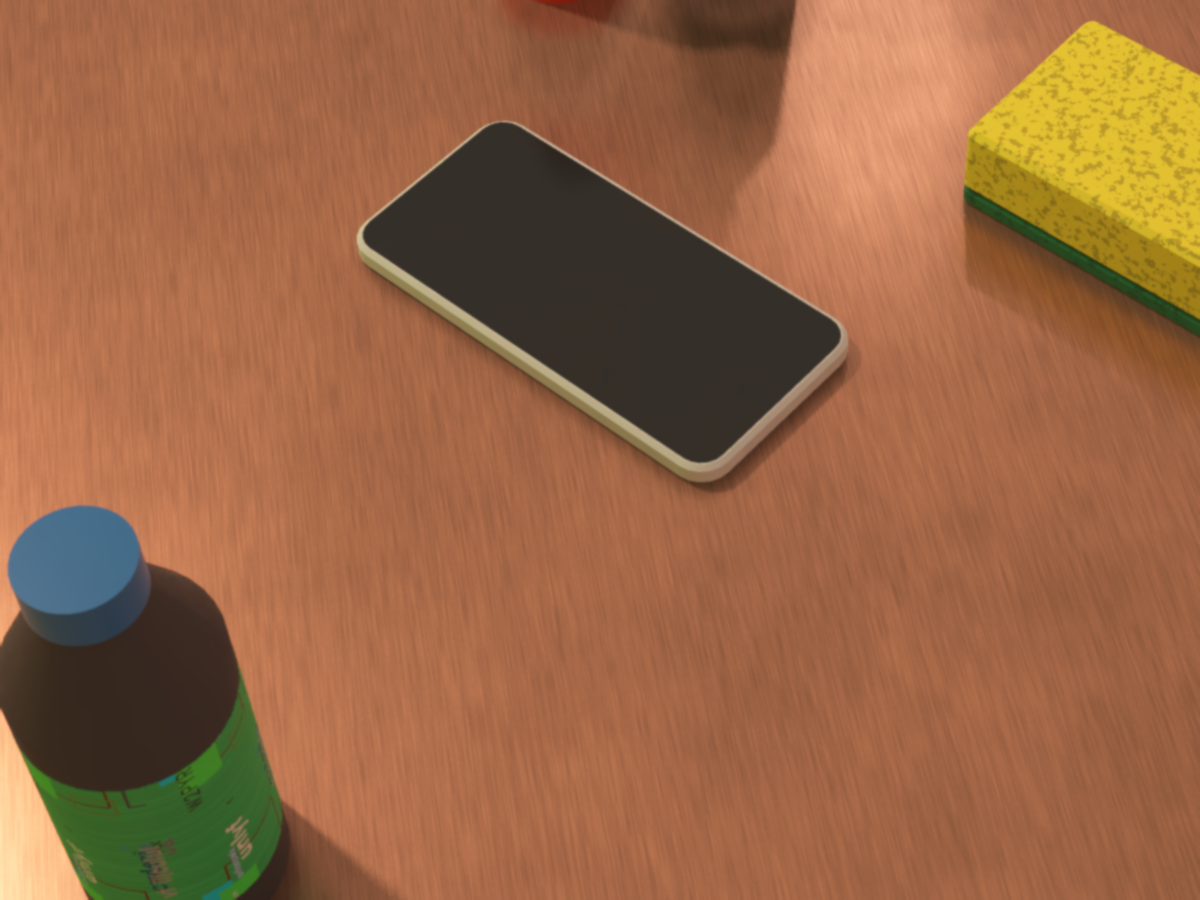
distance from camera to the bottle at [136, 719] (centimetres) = 59.2
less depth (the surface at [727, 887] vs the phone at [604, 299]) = surface at [727, 887]
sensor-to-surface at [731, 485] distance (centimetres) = 75.2
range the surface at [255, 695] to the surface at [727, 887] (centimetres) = 14.5
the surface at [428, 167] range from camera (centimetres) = 83.7
